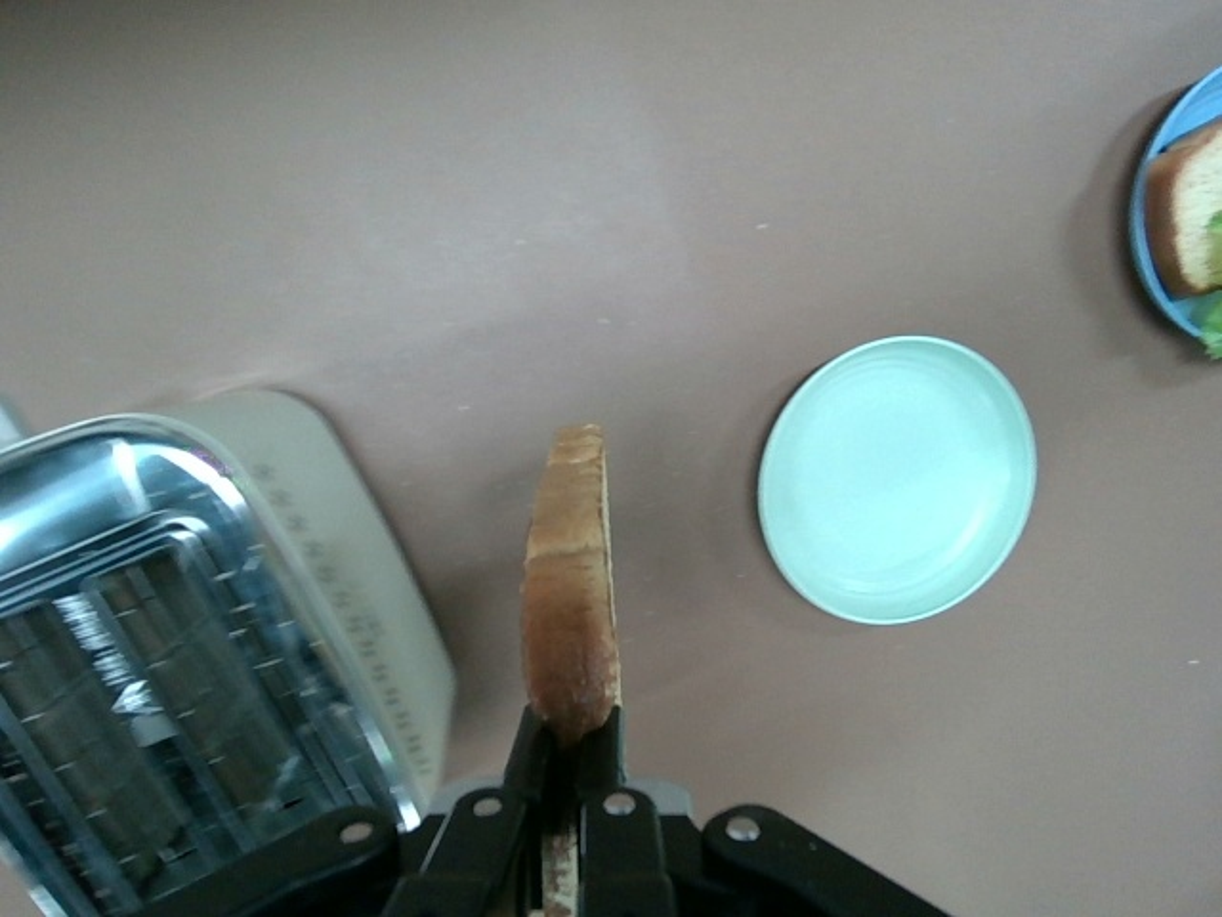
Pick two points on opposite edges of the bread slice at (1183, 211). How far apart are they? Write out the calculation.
True size ~ 10.1 cm
Opposite edges: (1183, 138), (1183, 297)
Size in pixels = 297 - 138 = 159 px
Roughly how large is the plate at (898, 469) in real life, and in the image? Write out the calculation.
True size ~ 19.9 cm
Opposite edges: (897, 337), (897, 621)
Size in pixels = 621 - 337 = 284 px
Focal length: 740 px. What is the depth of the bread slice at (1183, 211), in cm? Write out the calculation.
Depth = focal length * true size / size in pixels = 740 * 10.1 / 159 = 47.0 cm
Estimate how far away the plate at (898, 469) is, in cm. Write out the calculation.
Depth = focal length * true size / size in pixels = 740 * 19.9 / 284 = 51.9 cm
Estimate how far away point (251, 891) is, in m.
0.096
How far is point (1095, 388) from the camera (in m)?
0.535
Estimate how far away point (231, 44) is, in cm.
42.1
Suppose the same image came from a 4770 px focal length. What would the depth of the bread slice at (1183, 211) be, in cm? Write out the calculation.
Depth = focal length * true size / size in pixels = 4770 * 10.1 / 159 = 303.0 cm
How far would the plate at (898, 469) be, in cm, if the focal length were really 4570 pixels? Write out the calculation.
Depth = focal length * true size / size in pixels = 4570 * 19.9 / 284 = 320.2 cm
